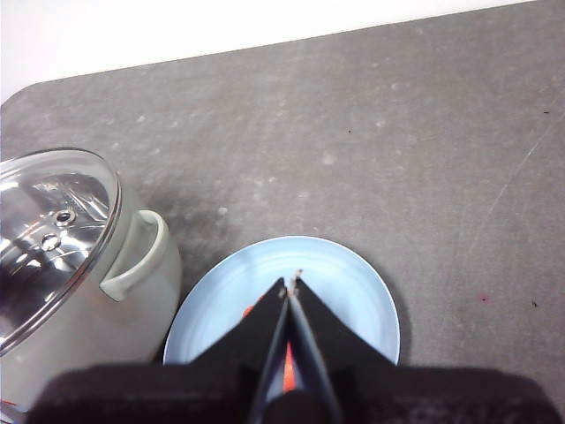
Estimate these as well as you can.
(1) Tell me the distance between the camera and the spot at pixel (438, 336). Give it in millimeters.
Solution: 322 mm
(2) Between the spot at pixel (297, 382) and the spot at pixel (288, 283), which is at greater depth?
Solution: the spot at pixel (288, 283)
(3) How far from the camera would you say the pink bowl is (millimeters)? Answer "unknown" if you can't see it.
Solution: unknown
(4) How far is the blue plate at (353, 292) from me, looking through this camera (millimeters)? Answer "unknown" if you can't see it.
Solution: 360 mm
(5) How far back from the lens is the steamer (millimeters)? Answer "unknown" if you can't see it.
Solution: 289 mm
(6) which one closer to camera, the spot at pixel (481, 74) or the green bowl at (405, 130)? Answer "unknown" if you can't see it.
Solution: unknown
